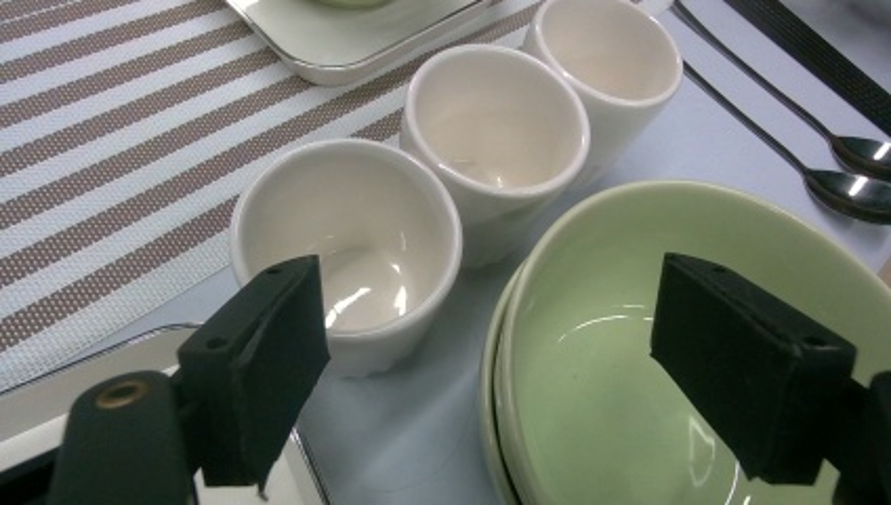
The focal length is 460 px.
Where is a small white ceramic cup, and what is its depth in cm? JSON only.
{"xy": [347, 205], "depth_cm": 15.8}
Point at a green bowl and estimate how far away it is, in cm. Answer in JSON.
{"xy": [608, 438], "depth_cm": 15.7}
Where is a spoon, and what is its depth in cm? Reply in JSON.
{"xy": [856, 194], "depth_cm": 24.9}
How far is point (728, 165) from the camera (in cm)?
25.8
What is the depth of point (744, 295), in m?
0.077
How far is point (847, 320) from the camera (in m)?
0.136
